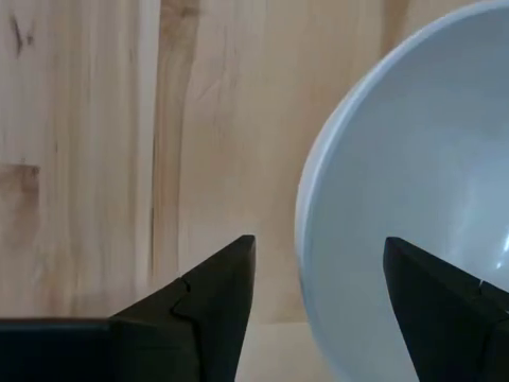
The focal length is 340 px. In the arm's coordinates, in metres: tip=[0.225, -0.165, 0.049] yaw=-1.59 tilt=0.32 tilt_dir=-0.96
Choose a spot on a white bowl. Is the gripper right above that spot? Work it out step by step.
White bowl: pixel (470, 159)
Where the gripper would land: (279, 210)
Error right in the picture ≈ 0.090 m
Error up in the picture ≈ 0.025 m
Picture right, in the arm's axes = (cos(yaw), sin(yaw)) = (cos(-1.59), sin(-1.59)) = (-0.019, -1.000)
Picture up, in the arm's axes = (-sin(yaw), cos(yaw)) = (1.000, -0.019)
Move = error right × picture right + error up × picture up = 0.090 × (-0.019, -1.000) + 0.025 × (1.000, -0.019) = (0.023, -0.090) m
Goal = tip + move = (0.225, -0.165) + (0.023, -0.090) = (0.248, -0.255) m
Length of the move = √(0.023² + (-0.090)²) = 0.093 m
Lined up (within 0.02 m)? 0.093 ≥ 0.02, so no
